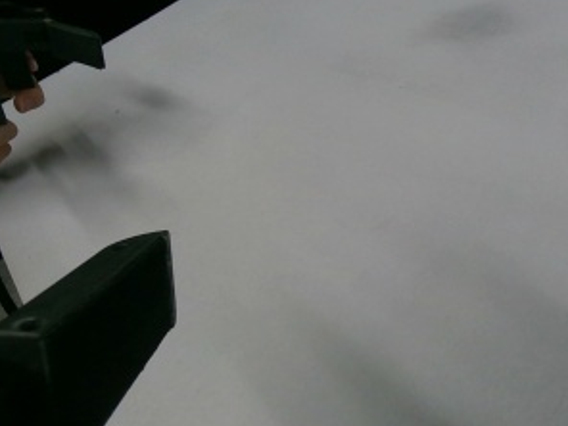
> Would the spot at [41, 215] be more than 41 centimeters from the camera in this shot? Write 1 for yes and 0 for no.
0
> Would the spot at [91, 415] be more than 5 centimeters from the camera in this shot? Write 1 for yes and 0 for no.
1
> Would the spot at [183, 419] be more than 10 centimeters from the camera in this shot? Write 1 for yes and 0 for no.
1
